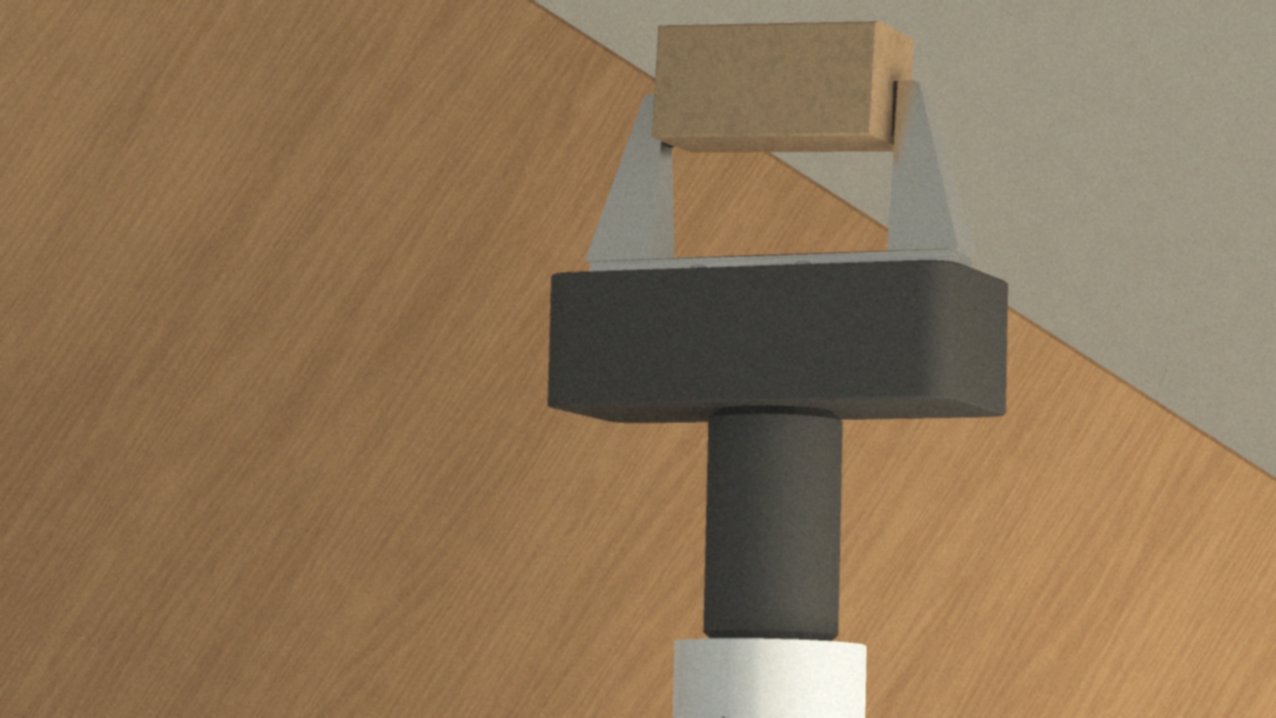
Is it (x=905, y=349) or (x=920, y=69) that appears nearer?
(x=905, y=349)

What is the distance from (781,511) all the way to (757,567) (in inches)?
0.73

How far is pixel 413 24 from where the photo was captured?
1.522 meters

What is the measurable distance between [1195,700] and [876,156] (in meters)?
0.979

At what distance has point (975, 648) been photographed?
1499 mm

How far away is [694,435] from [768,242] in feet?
0.246

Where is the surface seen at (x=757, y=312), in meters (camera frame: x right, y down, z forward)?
(0.036, -0.014, 1.269)

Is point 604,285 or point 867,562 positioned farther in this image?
point 867,562

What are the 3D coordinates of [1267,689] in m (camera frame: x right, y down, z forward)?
(0.223, 0.117, 1.505)

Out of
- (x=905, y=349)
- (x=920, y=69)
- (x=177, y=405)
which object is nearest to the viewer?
(x=905, y=349)

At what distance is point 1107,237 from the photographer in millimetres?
2453

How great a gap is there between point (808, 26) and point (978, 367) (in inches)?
4.58

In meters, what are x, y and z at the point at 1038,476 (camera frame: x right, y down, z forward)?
(0.142, 0.042, 1.512)

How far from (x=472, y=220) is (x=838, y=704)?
313 mm

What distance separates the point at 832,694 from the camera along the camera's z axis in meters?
1.264

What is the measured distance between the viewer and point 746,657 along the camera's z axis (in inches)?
49.60

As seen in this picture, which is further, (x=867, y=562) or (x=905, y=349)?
(x=867, y=562)

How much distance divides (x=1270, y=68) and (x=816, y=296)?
1267 millimetres

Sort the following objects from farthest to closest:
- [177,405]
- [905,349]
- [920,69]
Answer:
[920,69], [177,405], [905,349]

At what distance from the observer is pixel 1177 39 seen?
2.479m

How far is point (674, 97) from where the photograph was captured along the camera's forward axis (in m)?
1.304

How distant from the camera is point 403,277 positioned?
1.505 m

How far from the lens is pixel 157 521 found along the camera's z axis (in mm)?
1482
